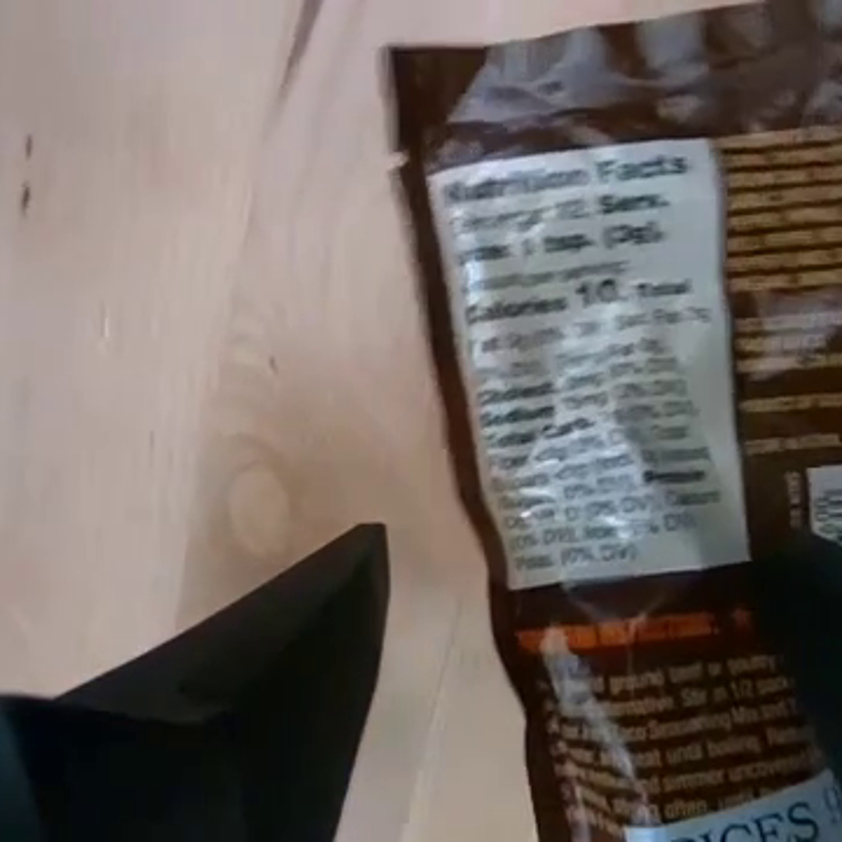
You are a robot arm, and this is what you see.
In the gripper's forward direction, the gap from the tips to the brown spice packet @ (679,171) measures 0.015 metres.
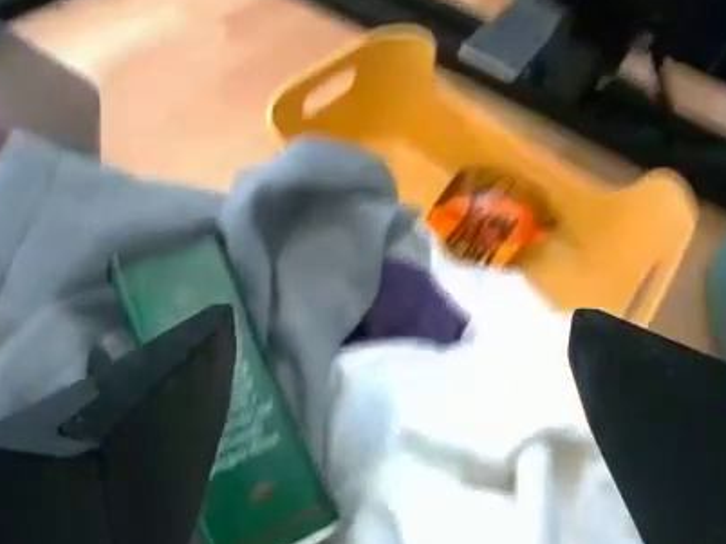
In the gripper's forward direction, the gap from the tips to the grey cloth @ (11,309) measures 0.037 metres.
